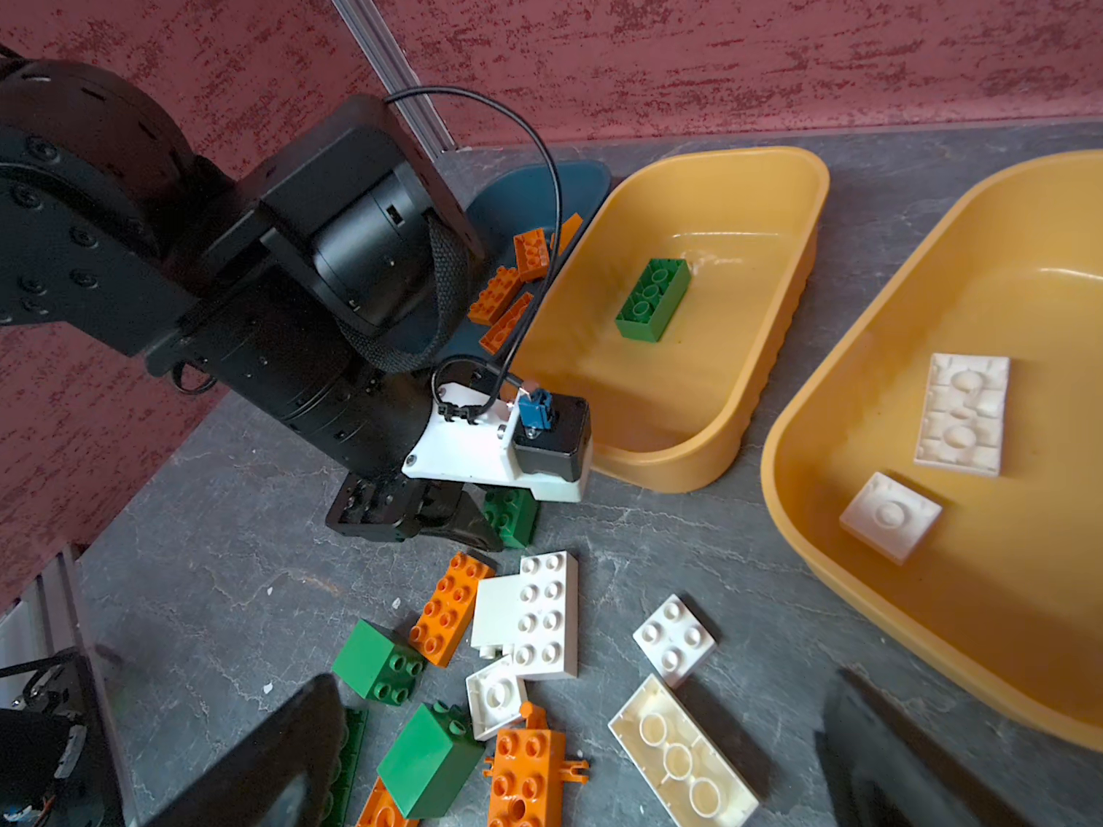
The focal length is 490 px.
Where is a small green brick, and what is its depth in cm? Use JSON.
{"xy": [380, 666], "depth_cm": 29.7}
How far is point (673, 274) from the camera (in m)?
0.381
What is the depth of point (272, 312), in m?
0.201
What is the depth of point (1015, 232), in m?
0.272
